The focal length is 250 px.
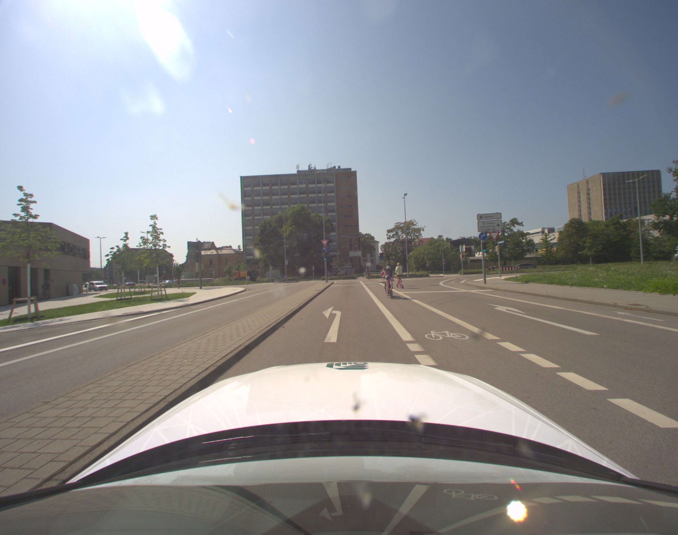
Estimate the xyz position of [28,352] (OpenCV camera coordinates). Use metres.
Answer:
(-7.16, 1.93, 5.76)

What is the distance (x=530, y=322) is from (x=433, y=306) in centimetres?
353

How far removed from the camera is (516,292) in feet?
45.6

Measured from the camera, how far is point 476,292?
14746 millimetres

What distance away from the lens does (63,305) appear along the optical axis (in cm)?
1897

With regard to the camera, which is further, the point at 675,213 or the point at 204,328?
the point at 675,213

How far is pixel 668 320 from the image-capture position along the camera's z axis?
6.64m

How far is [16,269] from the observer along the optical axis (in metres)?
20.2

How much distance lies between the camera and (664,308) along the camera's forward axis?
24.7 ft

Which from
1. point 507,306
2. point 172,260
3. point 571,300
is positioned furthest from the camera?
point 172,260

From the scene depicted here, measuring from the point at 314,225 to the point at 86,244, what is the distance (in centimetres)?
4219

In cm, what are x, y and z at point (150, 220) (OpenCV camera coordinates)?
(-1348, -317, 1770)

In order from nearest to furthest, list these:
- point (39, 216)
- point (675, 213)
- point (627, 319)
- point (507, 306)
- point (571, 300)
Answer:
point (627, 319)
point (507, 306)
point (571, 300)
point (39, 216)
point (675, 213)

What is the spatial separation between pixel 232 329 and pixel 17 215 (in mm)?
13375

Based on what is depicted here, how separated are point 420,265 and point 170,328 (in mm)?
55569

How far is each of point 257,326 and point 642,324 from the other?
9.61 m

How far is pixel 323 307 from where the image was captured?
10.2m

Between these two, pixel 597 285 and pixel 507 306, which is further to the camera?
pixel 597 285

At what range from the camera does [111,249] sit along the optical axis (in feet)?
68.0

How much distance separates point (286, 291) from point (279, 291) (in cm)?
84

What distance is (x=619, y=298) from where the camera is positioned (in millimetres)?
9400

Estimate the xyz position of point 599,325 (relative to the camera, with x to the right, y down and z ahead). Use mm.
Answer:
(6259, 1447, 6217)
